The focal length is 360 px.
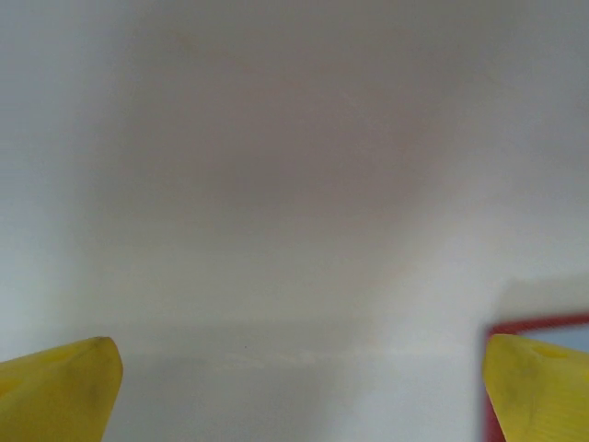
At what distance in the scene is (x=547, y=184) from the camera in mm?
162

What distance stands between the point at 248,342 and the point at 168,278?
4.3 cm

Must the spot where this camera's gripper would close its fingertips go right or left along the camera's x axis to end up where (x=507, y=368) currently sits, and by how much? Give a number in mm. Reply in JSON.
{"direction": "right", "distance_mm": 48}

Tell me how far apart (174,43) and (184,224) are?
0.225 feet

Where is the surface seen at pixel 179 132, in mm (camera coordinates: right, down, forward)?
(-45, -34, 139)

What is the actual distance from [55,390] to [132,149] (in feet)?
0.300

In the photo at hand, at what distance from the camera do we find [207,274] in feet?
0.482

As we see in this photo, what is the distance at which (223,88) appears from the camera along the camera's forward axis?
140 millimetres

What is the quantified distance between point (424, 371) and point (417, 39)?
0.145 metres

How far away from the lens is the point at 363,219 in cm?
15.3

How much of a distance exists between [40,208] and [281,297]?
99 millimetres

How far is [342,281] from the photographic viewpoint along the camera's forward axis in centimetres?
15.5

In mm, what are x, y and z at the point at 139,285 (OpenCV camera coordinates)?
(-62, 26, 144)

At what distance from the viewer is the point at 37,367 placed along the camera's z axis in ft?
0.245

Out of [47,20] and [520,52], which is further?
[520,52]

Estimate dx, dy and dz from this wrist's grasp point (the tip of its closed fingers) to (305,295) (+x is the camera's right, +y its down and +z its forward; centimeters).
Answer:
(0.3, -0.3, 6.0)

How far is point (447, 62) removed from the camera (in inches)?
5.90

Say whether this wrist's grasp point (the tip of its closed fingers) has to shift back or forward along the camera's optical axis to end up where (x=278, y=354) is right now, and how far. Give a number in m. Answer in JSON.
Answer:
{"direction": "forward", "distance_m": 0.061}

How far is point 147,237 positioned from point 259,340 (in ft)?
0.206

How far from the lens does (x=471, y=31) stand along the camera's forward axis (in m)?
0.150

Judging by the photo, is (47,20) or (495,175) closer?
(47,20)

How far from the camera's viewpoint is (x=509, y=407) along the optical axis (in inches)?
3.31

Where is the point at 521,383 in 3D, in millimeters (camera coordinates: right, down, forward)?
(50, 36, 79)

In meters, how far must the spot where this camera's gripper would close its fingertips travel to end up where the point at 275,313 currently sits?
0.060
